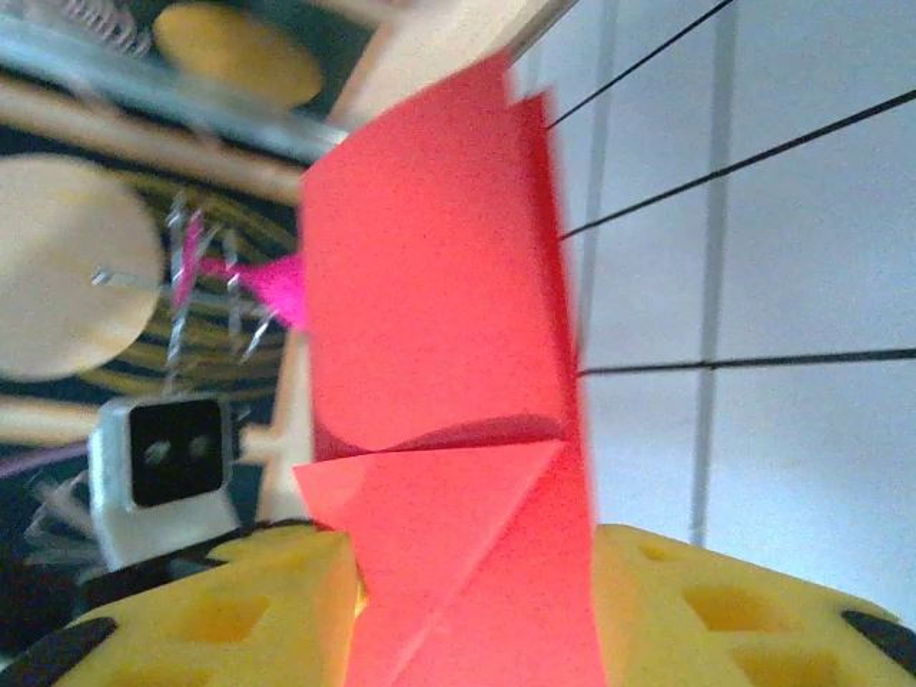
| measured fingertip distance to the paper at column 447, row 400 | 68 mm |
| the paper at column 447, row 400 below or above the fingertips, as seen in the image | above |
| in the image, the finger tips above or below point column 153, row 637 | above |
